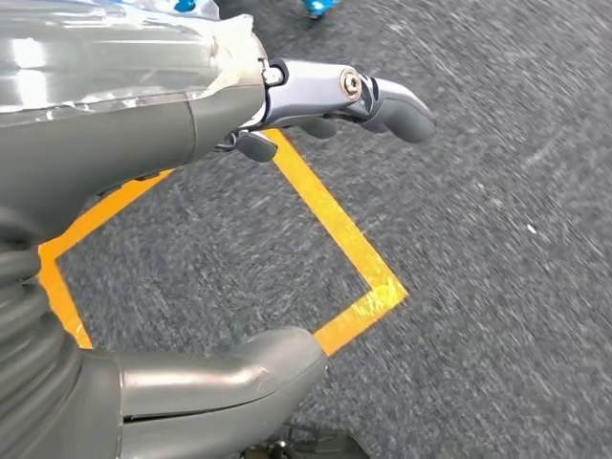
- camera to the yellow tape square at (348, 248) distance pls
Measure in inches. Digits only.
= 20.4
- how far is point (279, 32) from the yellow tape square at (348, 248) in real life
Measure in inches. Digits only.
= 12.9
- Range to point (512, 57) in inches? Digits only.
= 21.2
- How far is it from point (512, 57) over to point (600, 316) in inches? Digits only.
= 13.7
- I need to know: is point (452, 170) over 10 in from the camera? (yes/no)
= yes
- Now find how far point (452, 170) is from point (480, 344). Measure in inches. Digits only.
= 8.5
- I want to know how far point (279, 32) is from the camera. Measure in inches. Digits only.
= 23.4
